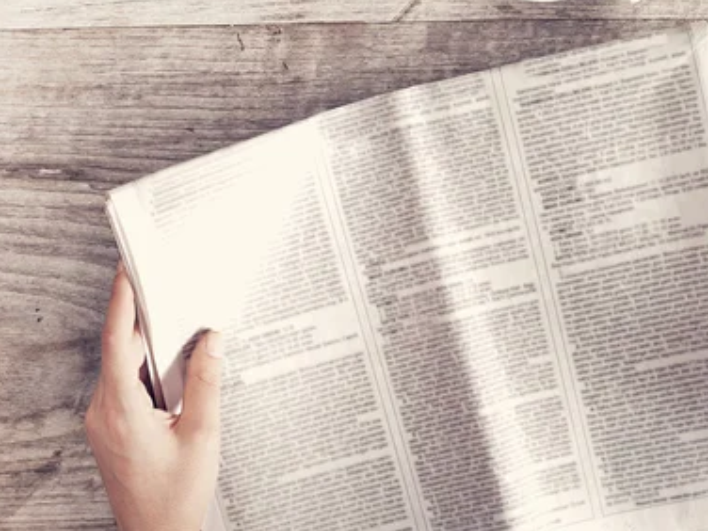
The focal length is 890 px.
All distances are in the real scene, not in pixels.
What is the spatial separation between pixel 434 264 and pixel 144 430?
0.77 ft

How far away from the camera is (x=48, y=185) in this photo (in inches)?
26.1

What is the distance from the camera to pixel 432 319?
644 millimetres

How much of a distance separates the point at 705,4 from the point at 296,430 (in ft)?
1.40

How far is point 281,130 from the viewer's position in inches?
24.6

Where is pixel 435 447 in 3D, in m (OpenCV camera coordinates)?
(0.06, 0.13, 0.65)

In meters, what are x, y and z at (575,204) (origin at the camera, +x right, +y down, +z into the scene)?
(0.16, -0.04, 0.64)

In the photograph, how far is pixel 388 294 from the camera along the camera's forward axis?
642mm

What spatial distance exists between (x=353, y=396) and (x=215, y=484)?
4.8 inches

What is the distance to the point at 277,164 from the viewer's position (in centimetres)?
63

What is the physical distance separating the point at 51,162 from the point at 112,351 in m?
0.15

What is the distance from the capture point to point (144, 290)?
0.63 metres

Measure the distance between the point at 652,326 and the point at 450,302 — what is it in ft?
0.48

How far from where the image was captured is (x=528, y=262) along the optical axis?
25.3 inches

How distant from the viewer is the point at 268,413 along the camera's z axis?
0.65 meters

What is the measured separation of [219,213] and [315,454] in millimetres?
190

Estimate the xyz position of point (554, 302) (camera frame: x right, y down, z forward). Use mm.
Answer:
(145, 27, 645)

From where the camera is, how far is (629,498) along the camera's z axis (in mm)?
652
